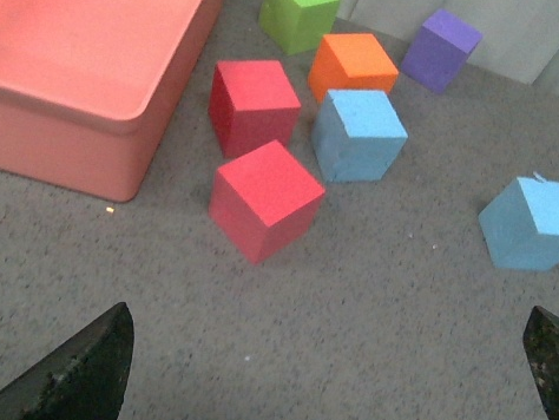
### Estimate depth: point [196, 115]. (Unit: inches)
17.8 inches.

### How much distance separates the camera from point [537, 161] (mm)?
550 millimetres.

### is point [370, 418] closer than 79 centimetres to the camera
Yes.

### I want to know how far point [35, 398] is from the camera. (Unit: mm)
69 millimetres.

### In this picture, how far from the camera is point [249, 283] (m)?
0.357 metres.

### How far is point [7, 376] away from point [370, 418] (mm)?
235 millimetres.

